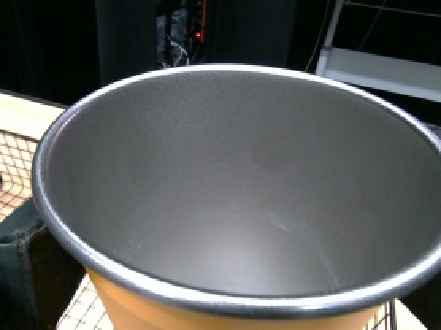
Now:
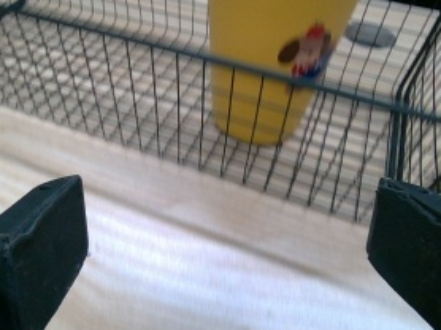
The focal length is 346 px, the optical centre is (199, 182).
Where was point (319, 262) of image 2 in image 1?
out of view
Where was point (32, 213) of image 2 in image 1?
on the gripper
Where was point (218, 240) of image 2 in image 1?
out of view
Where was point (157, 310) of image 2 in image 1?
out of view
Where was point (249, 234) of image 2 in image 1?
out of view
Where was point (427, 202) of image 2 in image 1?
on the gripper
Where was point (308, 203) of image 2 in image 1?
out of view
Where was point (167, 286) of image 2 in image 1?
out of view
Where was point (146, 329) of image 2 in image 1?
out of view
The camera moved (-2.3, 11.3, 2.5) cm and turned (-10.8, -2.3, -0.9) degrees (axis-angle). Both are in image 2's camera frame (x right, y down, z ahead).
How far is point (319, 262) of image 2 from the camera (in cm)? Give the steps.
In image 1: out of view, so can't triangulate
Estimated depth ≈ 17.3 cm
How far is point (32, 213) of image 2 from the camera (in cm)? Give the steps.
In image 1: it moves with the camera, so can't triangulate
Estimated depth ≈ 7.0 cm
